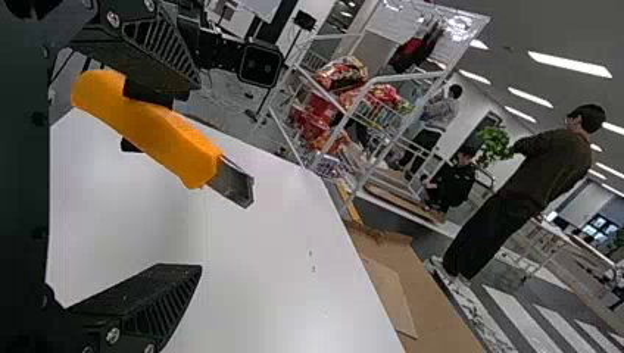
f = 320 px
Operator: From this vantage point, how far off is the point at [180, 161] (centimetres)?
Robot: approx. 17.9 centimetres
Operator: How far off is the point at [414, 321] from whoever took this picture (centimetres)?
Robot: approx. 190.4 centimetres
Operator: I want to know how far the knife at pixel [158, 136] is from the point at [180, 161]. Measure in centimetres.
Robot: approx. 2.1 centimetres
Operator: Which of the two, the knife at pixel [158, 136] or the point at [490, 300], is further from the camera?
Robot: the point at [490, 300]
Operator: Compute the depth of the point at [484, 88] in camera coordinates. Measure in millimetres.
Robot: approx. 7119 millimetres
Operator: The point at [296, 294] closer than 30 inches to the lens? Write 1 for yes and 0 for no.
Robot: 1
